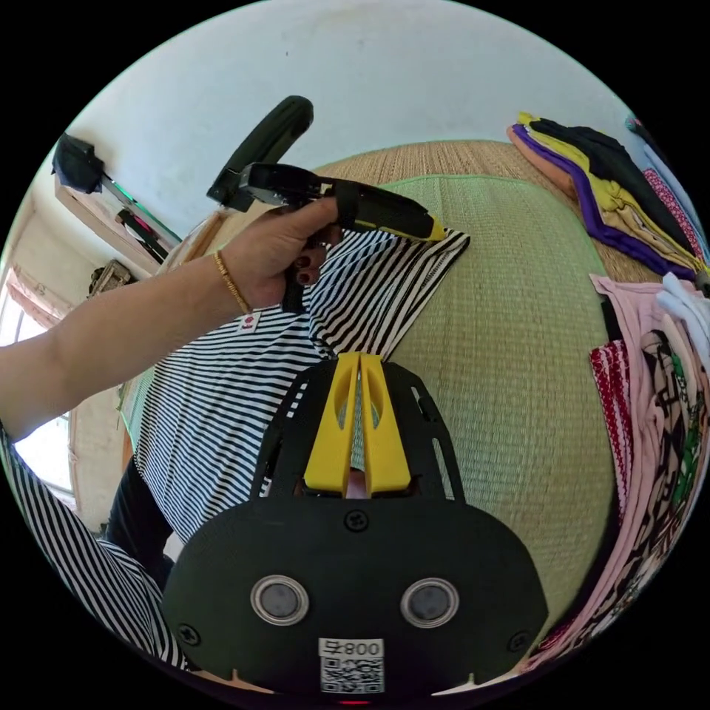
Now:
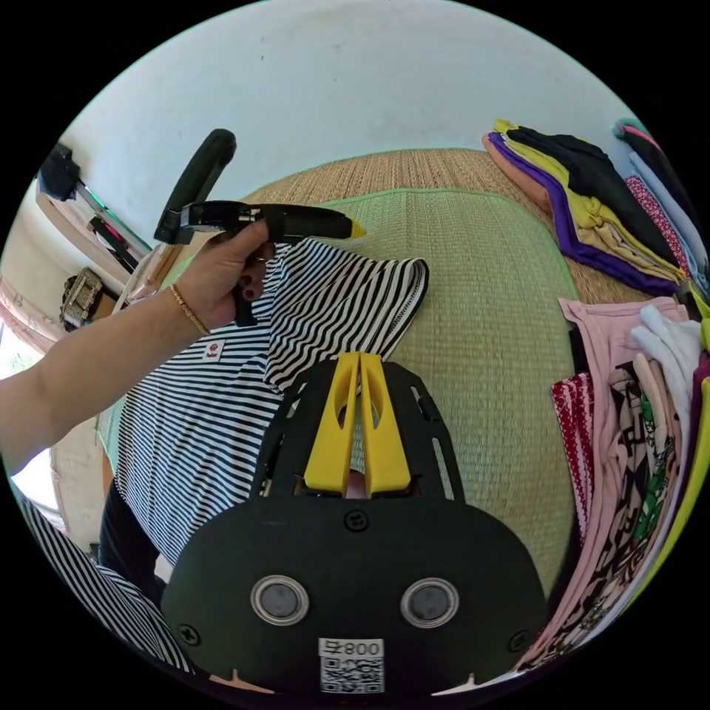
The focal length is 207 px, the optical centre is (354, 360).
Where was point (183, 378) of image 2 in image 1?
[215, 351]
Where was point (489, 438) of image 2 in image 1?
[533, 400]
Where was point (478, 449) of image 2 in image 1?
[523, 411]
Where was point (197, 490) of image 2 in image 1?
[218, 466]
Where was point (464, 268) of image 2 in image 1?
[499, 243]
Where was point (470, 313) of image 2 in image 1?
[508, 282]
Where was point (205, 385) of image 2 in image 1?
[239, 356]
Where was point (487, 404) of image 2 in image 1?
[530, 367]
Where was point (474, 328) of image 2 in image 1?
[513, 295]
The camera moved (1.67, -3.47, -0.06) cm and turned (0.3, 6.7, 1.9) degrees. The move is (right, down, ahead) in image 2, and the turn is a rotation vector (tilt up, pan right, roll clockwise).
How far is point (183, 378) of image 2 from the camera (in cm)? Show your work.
Same point in image 1: (215, 351)
Lens distortion: too large to triangulate
Depth ~ 27.7 cm
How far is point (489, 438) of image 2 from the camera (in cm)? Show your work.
Same point in image 1: (533, 400)
Lens distortion: too large to triangulate
Depth ~ 14.0 cm
